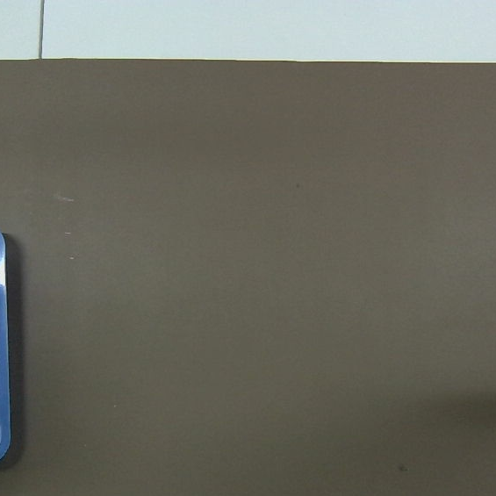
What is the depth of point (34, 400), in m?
0.84
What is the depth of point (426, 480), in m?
0.84
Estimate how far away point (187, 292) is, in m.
0.86
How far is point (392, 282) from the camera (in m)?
0.86
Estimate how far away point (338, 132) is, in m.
0.89
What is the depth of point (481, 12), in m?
0.92
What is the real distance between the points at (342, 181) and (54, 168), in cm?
42.2
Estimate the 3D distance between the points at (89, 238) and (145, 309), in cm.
13.4
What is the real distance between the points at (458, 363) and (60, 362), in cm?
56.2
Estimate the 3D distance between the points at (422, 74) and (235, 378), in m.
0.53
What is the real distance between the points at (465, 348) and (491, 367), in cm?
4.5
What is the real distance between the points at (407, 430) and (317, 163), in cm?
40.5
